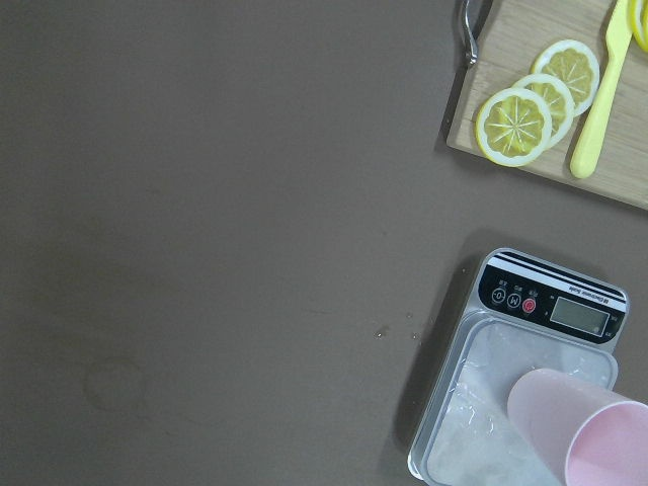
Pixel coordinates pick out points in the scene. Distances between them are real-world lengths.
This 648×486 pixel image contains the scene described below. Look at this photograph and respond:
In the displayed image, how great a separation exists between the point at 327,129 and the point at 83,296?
0.22 metres

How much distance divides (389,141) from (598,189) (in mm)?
179

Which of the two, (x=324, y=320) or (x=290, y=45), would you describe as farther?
(x=324, y=320)

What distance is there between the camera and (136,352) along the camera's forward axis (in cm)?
35.3

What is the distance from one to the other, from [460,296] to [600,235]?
13.8 centimetres

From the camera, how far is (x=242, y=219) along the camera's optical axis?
13.85 inches

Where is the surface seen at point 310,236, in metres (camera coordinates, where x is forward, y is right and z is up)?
(0.363, -0.011, 0.007)

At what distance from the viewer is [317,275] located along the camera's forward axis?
369mm

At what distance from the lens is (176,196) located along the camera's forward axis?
0.34m

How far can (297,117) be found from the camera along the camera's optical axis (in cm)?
34.7

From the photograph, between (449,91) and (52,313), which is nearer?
(52,313)

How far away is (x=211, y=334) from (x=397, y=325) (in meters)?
0.15

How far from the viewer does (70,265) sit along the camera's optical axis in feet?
1.10

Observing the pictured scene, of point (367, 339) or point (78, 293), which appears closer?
point (78, 293)

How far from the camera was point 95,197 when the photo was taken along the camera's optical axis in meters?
0.33

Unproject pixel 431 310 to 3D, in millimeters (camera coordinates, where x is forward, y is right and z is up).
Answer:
(390, 89, -53)

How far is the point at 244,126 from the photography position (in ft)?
1.12

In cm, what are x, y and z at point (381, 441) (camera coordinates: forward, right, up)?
(40.1, 4.8, -16.7)

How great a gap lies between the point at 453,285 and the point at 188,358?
0.22 metres

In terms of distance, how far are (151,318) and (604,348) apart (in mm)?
374

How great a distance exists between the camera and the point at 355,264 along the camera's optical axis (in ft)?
1.22
